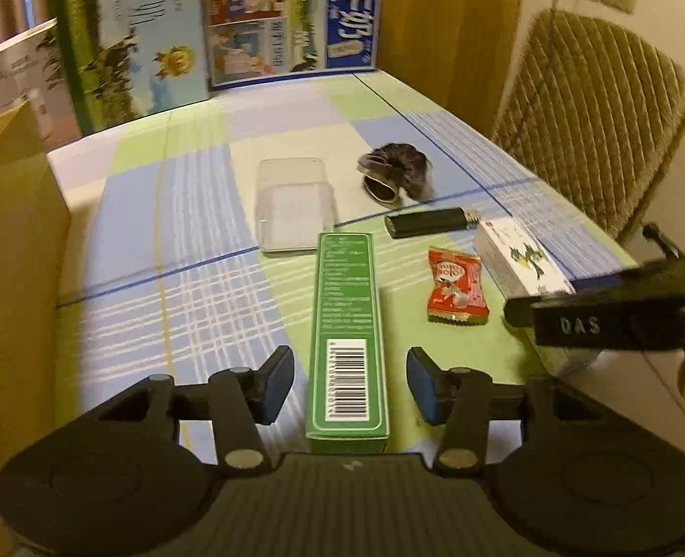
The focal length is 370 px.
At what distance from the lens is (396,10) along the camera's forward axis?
22.81 inches

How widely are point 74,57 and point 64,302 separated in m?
0.349

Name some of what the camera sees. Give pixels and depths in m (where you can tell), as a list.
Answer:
- green box (349,342): 0.152 m
- brown cardboard wall (13,297)

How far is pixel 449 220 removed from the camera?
0.289m

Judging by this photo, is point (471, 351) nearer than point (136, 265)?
Yes

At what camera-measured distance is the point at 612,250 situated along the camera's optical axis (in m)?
0.283

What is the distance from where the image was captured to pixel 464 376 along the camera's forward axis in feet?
0.323

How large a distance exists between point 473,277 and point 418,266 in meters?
0.044

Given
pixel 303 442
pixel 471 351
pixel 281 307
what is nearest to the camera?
pixel 303 442

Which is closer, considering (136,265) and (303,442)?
(303,442)

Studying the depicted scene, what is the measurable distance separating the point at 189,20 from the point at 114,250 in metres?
0.338

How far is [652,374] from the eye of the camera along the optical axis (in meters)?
0.192

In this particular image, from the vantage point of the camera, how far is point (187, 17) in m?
0.365

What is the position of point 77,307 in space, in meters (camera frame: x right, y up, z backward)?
(-0.199, -0.024, -0.222)

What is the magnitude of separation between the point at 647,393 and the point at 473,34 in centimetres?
83.3

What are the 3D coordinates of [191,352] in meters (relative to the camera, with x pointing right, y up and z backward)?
(-0.092, -0.046, -0.208)

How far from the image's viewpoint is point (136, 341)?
0.210m

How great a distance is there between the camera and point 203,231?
28.1 centimetres
